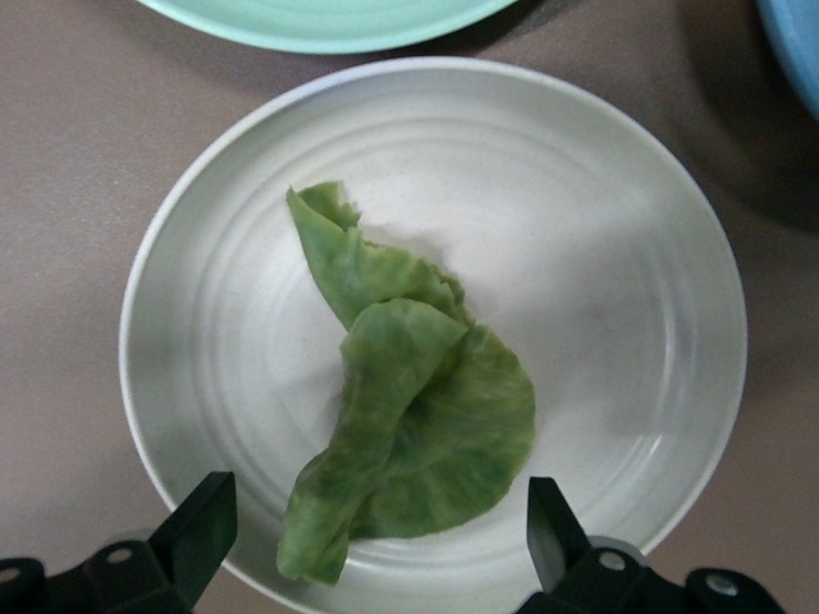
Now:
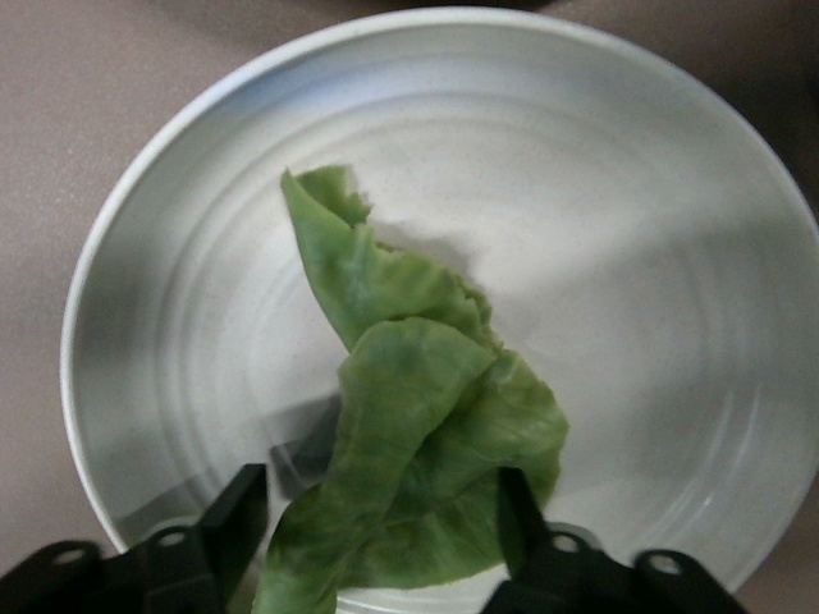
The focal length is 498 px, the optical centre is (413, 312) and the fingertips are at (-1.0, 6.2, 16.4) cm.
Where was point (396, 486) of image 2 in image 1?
[392, 439]
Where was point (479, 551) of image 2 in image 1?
[469, 502]
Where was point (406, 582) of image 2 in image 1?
[408, 532]
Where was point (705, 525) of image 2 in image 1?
[657, 465]
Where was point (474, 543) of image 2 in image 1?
[464, 494]
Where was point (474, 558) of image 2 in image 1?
[465, 508]
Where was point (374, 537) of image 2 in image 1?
[377, 489]
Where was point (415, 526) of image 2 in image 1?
[412, 480]
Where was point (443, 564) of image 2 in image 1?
[438, 514]
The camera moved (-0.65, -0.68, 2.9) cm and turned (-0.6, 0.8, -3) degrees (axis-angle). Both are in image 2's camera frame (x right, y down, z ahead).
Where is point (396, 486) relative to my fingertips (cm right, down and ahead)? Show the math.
Same point in image 1: (392, 439)
Lens distortion: small
With the camera's turn undone = (392, 439) rotated by (0.6, -0.8, 3) degrees = (379, 432)
Parallax in y = 432 - 486 = -54 px
Pixels from centre = 432 - 312 = 120 px
Depth = (focal length · move down - pixels from centre · move ahead) / parallax = (498 · (-0.68) - 120 · 2.9) / (-54) = (-338.64 - 348) / (-54) = -686.64 / (-54) = 12.7 cm
Right of the camera = (x - centre x) · depth / focal length = (396 - 413) · 12.7 / 498 = -0.4 cm
Down from the camera = (y - centre y) · depth / focal length = (486 - 312) · 12.7 / 498 = 4.4 cm
Offset = (right, down, depth) - fingertips = (-0.4, 4.4, 12.7) - (-1.0, 6.2, 16.4) = (0.6, -1.8, -3.7) cm
Between the fingers? no
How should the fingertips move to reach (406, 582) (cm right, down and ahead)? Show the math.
Same point in image 1: (408, 532)
Lens distortion: small
With the camera's turn undone = (408, 532) rotated by (0.6, -0.8, 3) degrees = (390, 525)
Parallax in y = 525 - 582 = -57 px
Pixels from centre = 525 - 312 = 213 px
Depth = (focal length · move down - pixels from centre · move ahead) / parallax = (498 · (-0.68) - 213 · 2.9) / (-57) = (-338.64 - 617.7) / (-57) = -956.34 / (-57) = 16.8 cm
Right of the camera = (x - centre x) · depth / focal length = (406 - 413) · 16.8 / 498 = -0.2 cm
Down from the camera = (y - centre y) · depth / focal length = (582 - 312) · 16.8 / 498 = 9.1 cm
Offset = (right, down, depth) - fingertips = (-0.2, 9.1, 16.8) - (-1.0, 6.2, 16.4) = (0.8, 2.9, 0.4) cm
Between the fingers? no
